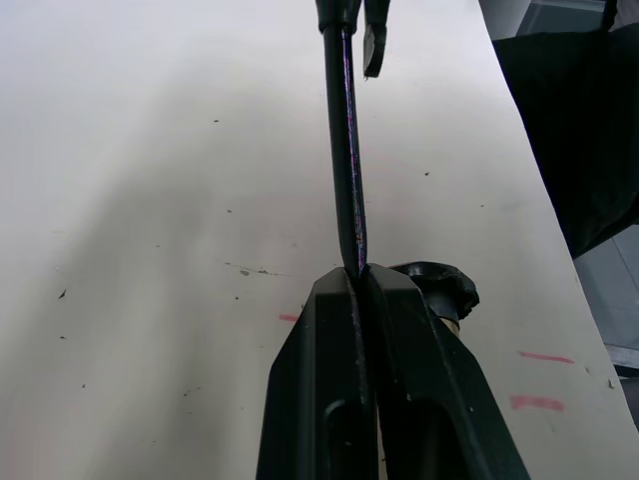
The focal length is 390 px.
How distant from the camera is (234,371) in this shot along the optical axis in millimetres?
146

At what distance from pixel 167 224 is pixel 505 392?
0.165 metres

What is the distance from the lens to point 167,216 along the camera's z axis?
7.59 inches

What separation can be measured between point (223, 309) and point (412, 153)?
15.2 cm

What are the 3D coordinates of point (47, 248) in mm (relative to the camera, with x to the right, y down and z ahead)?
(-123, 4, 176)

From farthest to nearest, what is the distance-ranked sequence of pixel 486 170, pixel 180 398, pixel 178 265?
pixel 486 170 → pixel 178 265 → pixel 180 398

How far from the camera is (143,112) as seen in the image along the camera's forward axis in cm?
24.8

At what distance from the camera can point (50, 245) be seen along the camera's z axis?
6.96 inches

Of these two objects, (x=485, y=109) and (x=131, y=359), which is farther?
(x=485, y=109)

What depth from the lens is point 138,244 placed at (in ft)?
0.593

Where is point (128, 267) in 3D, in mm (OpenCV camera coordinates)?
(-85, 12, 172)

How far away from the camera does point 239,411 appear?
0.137 metres

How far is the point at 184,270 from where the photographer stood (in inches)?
6.81

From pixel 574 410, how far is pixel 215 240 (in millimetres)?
165

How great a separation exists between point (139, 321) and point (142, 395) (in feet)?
0.100

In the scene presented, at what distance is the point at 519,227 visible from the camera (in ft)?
0.690

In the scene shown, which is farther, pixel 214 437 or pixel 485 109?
pixel 485 109

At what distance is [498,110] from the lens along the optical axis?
0.289m

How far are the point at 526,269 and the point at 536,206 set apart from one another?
5.2cm

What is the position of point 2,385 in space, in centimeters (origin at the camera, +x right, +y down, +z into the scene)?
(-11.2, 5.1, 13.7)

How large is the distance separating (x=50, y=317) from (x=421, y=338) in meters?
0.154

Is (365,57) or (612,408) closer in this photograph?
(365,57)

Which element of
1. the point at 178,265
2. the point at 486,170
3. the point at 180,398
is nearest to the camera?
the point at 180,398
